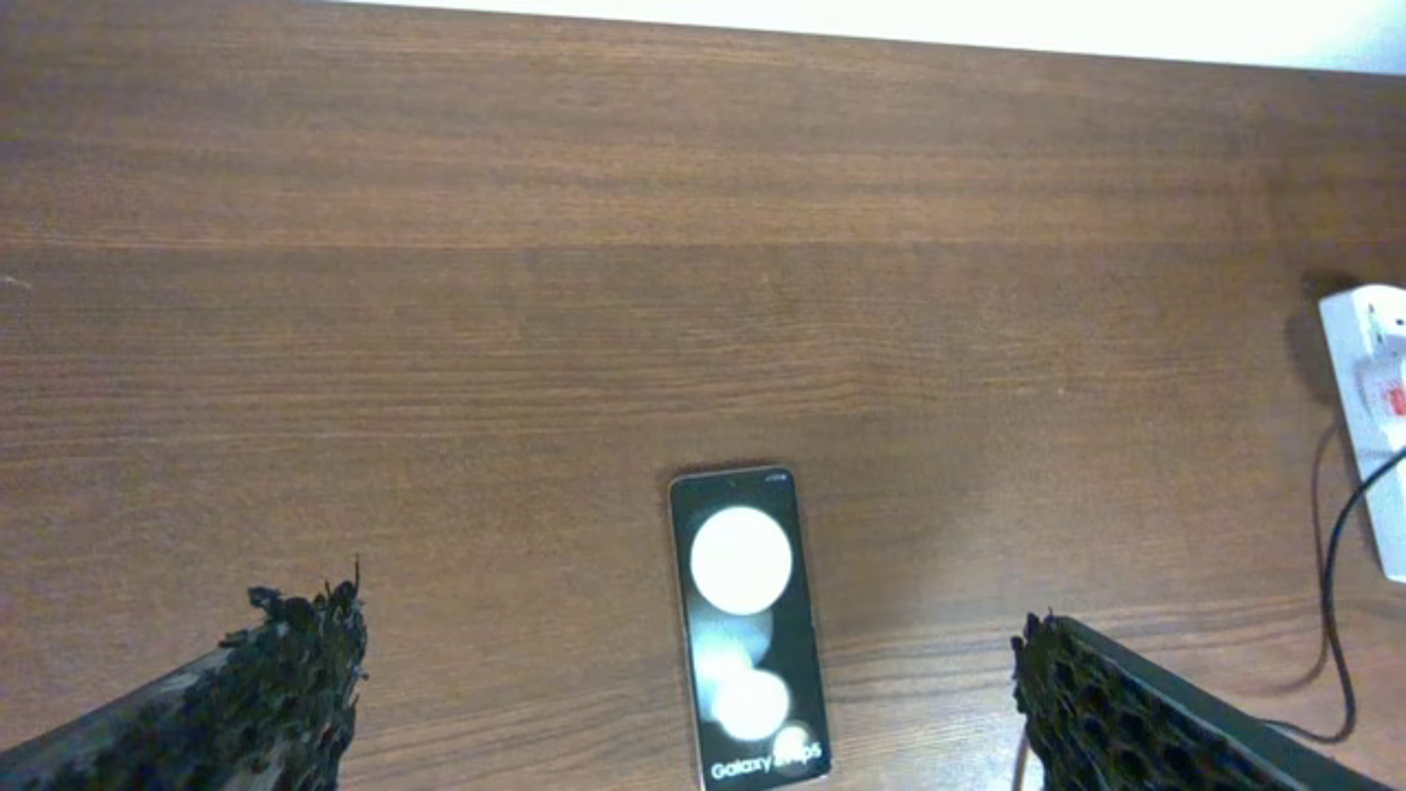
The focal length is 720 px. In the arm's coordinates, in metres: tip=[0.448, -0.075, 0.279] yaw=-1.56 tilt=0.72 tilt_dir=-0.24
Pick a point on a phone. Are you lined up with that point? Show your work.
Phone: pixel (743, 585)
Where the gripper would land, going straight down: (581, 586)
Offset right in the picture ≈ 0.086 m
Offset up in the picture ≈ 0.001 m
Picture right, in the arm's axes = (cos(yaw), sin(yaw)) = (cos(-1.56), sin(-1.56)) = (0.011, -1.000)
Picture up, in the arm's axes = (-sin(yaw), cos(yaw)) = (1.000, 0.011)
Move = offset right × picture right + offset up × picture up = 0.086 × (0.011, -1.000) + 0.001 × (1.000, 0.011) = (0.002, -0.086) m
Target = tip + move = (0.448, -0.075) + (0.002, -0.086) = (0.450, -0.161) m
Length of the move = √(0.002² + (-0.086)²) = 0.086 m
Lined up (within 0.02 m)? 0.086 ≥ 0.02, so no
